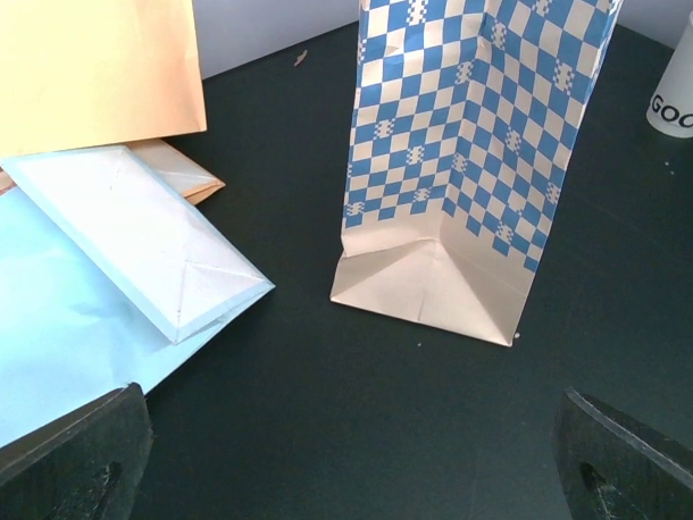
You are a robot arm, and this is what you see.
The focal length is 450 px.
The depth at the surface at 156,366 is 32.8 cm.
From where the picture was taken, the surface at 419,83 is about 22.9 cm away.
Between the surface at 24,468 and the surface at 407,291, the greater distance from the camera belongs to the surface at 407,291.
Taking depth into account, the surface at 502,491 and the surface at 7,105 are 45.9 cm apart.
The camera sees the surface at 502,491 at a depth of 29.2 cm.
Judging by eye, the surface at 127,56 is 38.7 cm from the camera.
The straight-line distance between the surface at 24,468 and the surface at 127,56 is 41.3 cm.
In this image, the depth of the surface at 7,105 is roughly 34.2 cm.
